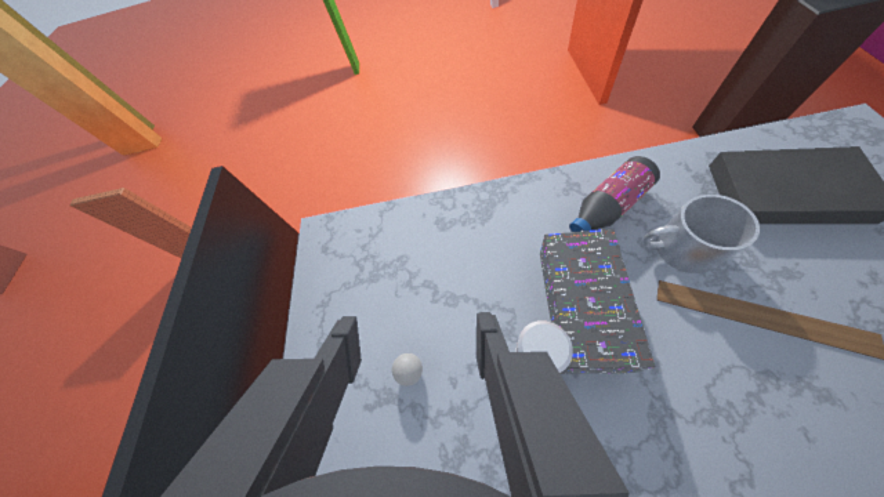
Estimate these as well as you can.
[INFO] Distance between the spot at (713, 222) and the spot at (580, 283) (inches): 9 in
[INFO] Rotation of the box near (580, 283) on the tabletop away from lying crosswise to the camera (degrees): 90°
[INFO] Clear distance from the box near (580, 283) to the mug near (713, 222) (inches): 2 in
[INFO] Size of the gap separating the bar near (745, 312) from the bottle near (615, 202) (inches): 4 in
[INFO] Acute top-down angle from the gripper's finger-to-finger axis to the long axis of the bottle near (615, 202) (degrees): 38°
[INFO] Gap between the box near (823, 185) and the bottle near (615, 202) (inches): 4 in
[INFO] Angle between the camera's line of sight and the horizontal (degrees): 61°
